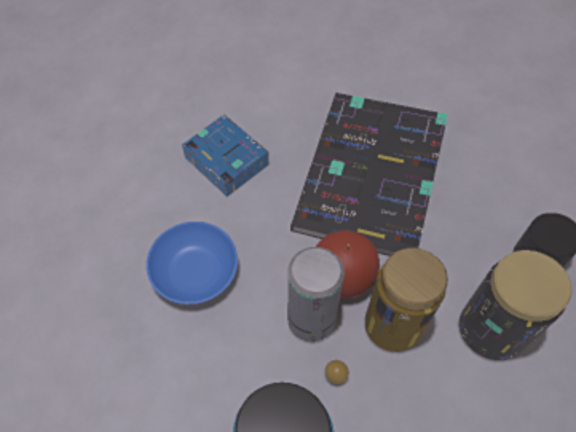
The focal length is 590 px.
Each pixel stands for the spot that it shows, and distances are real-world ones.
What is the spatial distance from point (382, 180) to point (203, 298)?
10.60 inches

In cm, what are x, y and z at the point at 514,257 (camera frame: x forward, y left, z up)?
(58.0, -21.0, -3.9)

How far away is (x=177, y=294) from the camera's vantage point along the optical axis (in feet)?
2.242

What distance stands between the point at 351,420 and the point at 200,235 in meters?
0.274

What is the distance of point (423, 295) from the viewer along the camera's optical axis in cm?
55.1

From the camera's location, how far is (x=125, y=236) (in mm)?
734

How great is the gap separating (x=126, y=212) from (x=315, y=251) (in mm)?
297

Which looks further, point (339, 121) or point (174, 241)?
point (339, 121)

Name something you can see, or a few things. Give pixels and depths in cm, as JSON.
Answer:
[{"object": "cylinder", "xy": [552, 238], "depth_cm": 67.1}, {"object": "can", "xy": [313, 292], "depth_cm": 55.2}, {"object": "box", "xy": [225, 155], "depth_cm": 76.2}]

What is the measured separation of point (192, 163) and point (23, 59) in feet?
1.153

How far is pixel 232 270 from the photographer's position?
0.687 meters

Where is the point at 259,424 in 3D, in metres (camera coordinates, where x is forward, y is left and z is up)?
(0.477, 0.024, -0.170)

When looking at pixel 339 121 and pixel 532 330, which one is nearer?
pixel 532 330

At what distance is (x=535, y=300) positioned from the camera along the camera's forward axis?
55.8cm

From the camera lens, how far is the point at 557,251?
2.175ft

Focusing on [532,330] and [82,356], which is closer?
[532,330]

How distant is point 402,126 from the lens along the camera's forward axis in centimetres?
80.4

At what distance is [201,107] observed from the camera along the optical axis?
33.18 inches
